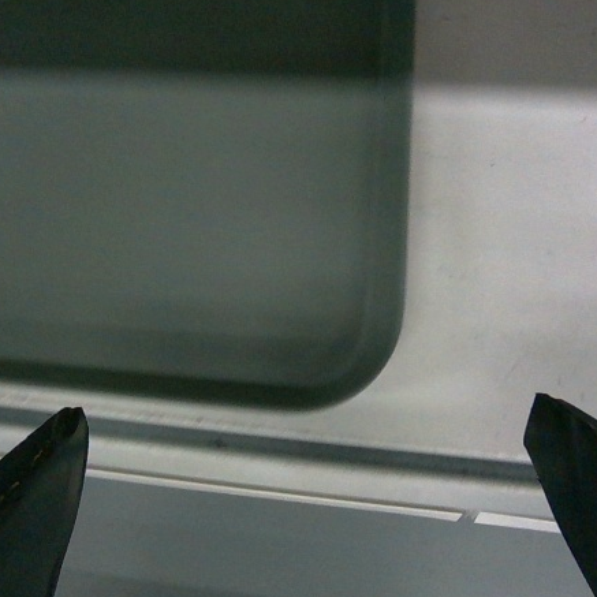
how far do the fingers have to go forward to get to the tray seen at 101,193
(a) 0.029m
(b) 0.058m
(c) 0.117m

c

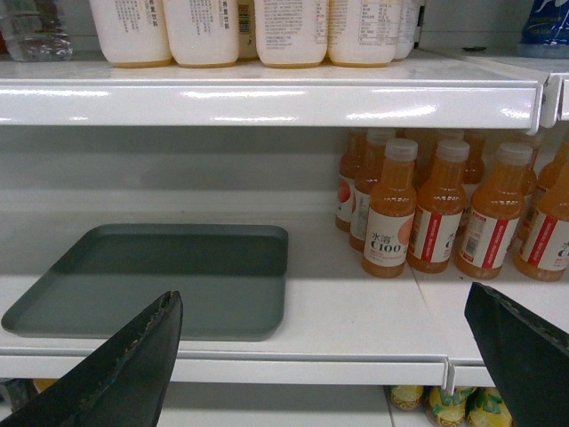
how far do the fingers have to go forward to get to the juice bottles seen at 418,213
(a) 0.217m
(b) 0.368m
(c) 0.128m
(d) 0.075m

b

